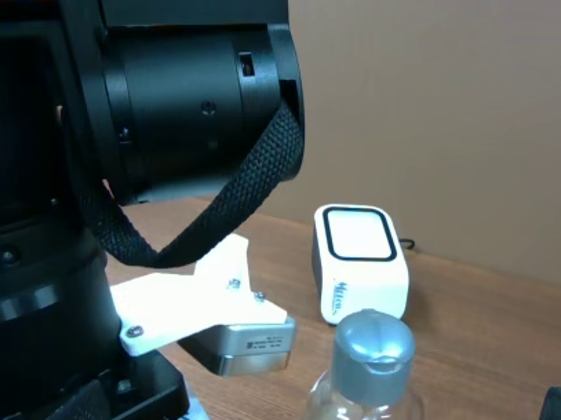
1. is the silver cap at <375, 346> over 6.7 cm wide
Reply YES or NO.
NO
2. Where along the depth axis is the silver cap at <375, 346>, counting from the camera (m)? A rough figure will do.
Somewhere near 0.17 m.
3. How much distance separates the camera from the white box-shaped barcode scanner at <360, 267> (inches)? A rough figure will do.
The white box-shaped barcode scanner at <360, 267> sits about 18 in away.
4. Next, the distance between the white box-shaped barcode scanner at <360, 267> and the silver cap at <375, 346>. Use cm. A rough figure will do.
About 28 cm, straight-line.
